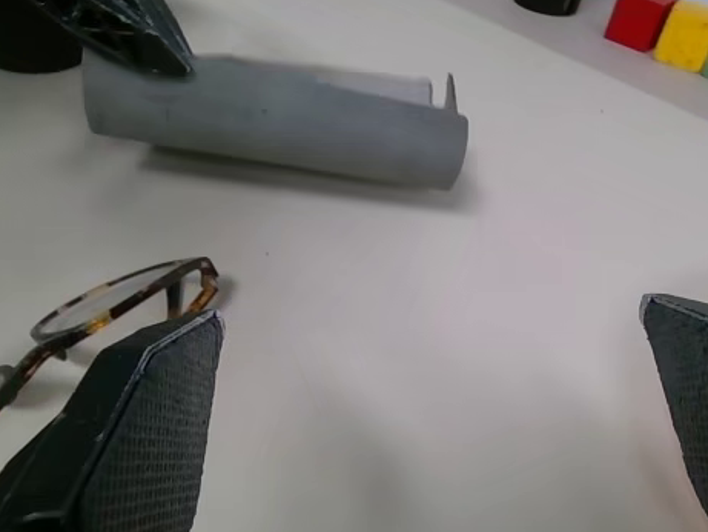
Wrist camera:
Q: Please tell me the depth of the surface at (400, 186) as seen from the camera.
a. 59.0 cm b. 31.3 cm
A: b.
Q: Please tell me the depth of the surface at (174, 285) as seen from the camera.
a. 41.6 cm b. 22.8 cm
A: b.
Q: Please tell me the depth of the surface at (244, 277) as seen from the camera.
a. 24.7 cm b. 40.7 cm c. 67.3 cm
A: a.
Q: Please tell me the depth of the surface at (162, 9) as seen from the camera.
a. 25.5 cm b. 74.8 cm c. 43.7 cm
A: a.
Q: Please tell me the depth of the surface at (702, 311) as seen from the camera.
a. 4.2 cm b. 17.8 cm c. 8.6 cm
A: c.
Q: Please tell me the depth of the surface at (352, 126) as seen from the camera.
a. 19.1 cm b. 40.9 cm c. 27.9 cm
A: c.
